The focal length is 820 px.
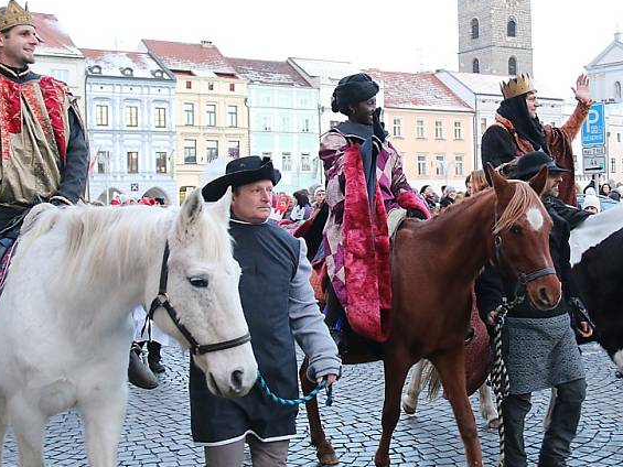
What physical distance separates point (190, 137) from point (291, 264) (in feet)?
165

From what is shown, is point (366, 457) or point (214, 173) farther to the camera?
point (366, 457)

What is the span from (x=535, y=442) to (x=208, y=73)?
165 feet

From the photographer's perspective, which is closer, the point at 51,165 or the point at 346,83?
the point at 51,165

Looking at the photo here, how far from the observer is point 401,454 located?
20.9 feet

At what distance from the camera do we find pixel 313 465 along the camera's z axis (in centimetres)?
626

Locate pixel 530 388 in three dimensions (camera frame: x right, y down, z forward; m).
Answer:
(1.39, 0.98, 5.15)

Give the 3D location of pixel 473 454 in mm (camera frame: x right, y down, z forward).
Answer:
(993, 1354, 4974)

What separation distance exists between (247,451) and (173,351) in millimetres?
5974

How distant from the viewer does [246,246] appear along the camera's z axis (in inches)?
152

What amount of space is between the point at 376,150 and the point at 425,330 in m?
1.37

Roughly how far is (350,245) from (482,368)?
147 cm

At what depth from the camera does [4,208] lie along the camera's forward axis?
15.4ft

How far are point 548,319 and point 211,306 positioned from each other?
278 centimetres

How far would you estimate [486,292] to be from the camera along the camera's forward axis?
558 cm

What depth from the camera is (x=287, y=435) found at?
12.3 ft

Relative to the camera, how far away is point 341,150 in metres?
5.76

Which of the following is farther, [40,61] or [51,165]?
[40,61]

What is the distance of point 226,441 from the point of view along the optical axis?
3638 mm

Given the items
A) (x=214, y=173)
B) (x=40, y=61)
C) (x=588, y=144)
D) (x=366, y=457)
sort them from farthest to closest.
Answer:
(x=40, y=61)
(x=588, y=144)
(x=366, y=457)
(x=214, y=173)

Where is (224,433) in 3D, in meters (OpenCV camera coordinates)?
(-0.38, 0.89, 3.64)

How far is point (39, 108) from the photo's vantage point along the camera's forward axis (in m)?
4.84

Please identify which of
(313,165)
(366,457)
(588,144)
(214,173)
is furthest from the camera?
(313,165)
